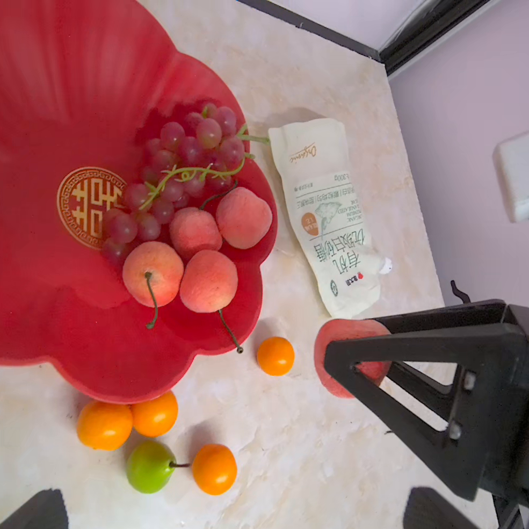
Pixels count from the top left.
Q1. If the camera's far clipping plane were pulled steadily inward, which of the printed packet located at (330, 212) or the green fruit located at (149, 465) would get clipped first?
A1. The printed packet.

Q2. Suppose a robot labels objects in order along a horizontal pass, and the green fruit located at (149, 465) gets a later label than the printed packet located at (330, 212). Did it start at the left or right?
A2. Right.

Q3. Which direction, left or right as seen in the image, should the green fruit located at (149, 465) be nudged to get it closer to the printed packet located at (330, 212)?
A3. Right.

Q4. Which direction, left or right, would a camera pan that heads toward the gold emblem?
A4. Left.

